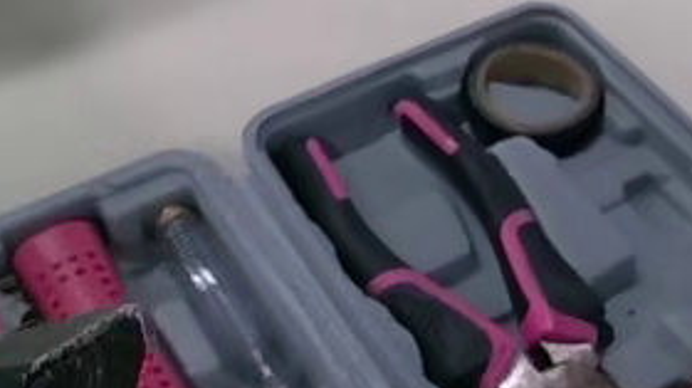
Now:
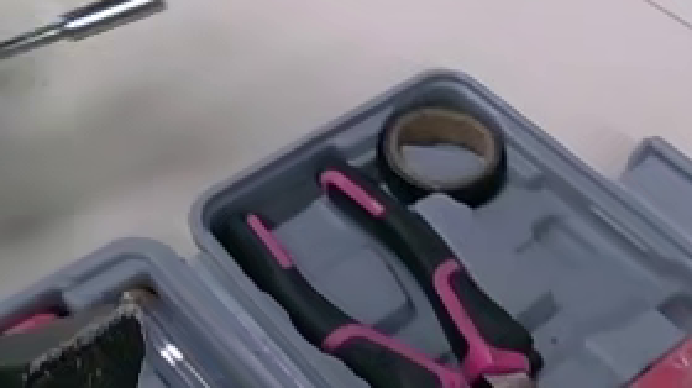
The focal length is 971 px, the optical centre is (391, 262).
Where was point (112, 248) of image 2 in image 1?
[157, 159]
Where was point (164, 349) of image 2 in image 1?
[196, 274]
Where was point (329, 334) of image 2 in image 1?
[376, 277]
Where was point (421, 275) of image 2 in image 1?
[489, 224]
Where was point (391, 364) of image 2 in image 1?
[439, 318]
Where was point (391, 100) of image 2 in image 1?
[483, 30]
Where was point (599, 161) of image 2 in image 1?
out of view
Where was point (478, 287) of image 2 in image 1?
[550, 245]
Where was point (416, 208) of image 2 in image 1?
[494, 151]
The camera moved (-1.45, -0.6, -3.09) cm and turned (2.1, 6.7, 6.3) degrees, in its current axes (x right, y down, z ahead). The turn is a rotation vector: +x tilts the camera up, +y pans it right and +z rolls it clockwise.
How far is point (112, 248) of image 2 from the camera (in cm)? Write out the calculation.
Same point in image 1: (157, 159)
Lens distortion: small
Corrected for the turn = (157, 159) rotated by (-2.1, -6.7, -6.3) degrees = (25, 225)
Disparity in x = 25 - 112 = -87 px
Pixels from centre = 25 - 391 = -366 px
Depth = (focal length * move right - pixels from centre * move ahead) / disparity = (971 * (-1.45) - (-366) * (-3.09)) / (-87) = (-1407.95 - 1130.94) / (-87) = -2538.89 / (-87) = 29.2 cm
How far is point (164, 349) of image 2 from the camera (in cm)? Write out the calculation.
Same point in image 1: (196, 274)
Lens distortion: small
Corrected for the turn = (196, 274) rotated by (-2.1, -6.7, -6.3) degrees = (79, 339)
Disparity in x = 79 - 164 = -85 px
Pixels from centre = 79 - 391 = -312 px
Depth = (focal length * move right - pixels from centre * move ahead) / disparity = (971 * (-1.45) - (-312) * (-3.09)) / (-85) = (-1407.95 - 964.08) / (-85) = -2372.03 / (-85) = 27.9 cm
